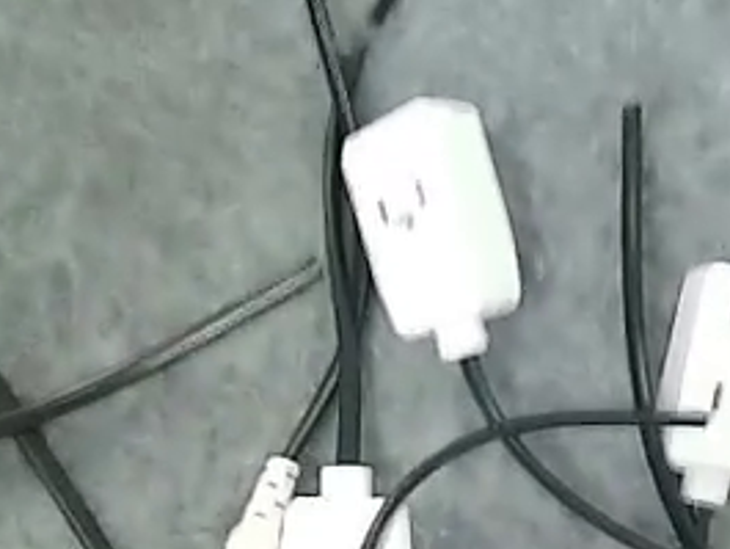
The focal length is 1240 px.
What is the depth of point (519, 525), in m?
0.297
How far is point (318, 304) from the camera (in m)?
0.297
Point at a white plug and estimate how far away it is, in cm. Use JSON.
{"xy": [422, 180], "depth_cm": 28.1}
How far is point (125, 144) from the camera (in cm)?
29.5
